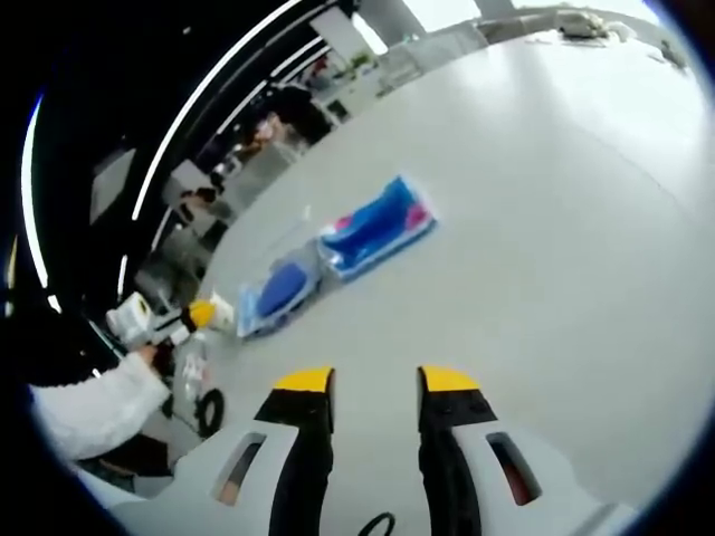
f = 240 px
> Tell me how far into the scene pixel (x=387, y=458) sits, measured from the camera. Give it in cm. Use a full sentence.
The camera sees pixel (x=387, y=458) at a depth of 13.0 centimeters.
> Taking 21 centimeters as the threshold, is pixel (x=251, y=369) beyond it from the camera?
Yes.
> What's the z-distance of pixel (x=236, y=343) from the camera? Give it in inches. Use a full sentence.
The camera sees pixel (x=236, y=343) at a depth of 14.1 inches.
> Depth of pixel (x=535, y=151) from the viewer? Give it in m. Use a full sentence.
In camera coordinates, pixel (x=535, y=151) has a depth of 0.204 meters.
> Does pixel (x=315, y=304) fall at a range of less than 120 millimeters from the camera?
No.
